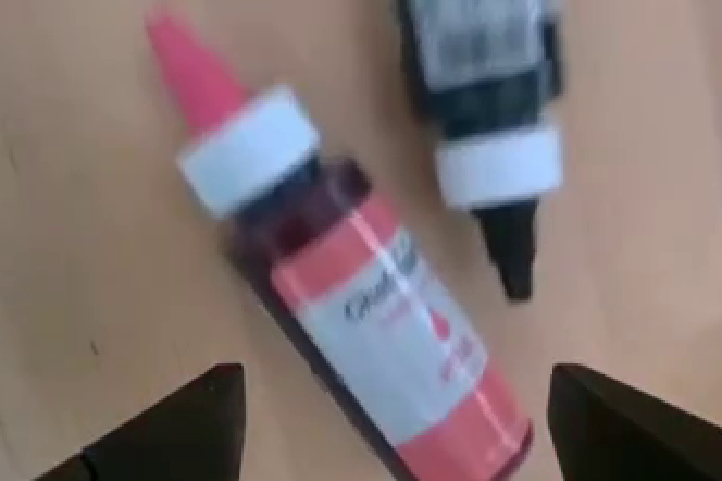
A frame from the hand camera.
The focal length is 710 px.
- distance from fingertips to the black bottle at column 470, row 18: 8.1 cm
